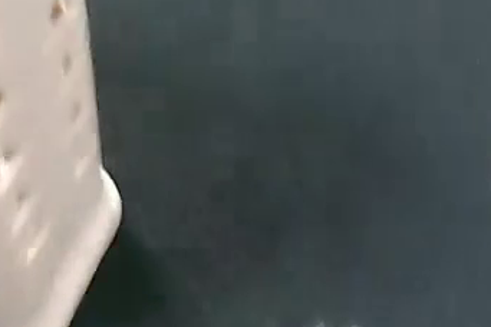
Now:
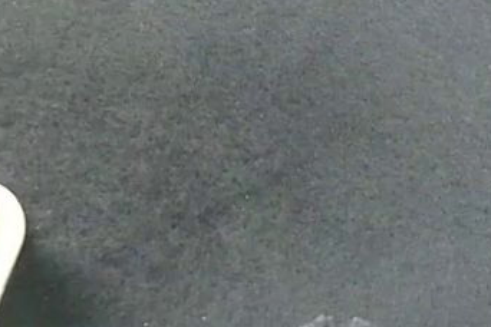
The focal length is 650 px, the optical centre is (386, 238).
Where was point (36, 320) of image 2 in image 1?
[122, 290]
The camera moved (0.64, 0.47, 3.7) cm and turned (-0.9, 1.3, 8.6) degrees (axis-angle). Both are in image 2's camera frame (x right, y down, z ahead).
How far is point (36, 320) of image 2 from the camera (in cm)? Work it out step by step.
Same point in image 1: (122, 290)
Lens distortion: small
Without the rotation = (122, 290) rotated by (0.9, -1.3, -8.6) degrees = (115, 320)
Disparity in x = 115 - 36 = 79 px
Pixels from centre = 115 - 386 = -271 px
Depth = (focal length * move right - pixels from centre * move ahead) / disparity = (650 * 0.64 - (-271) * 3.7) / 79 = (416 - (-1002.7)) / 79 = 1418.7 / 79 = 18.0 cm
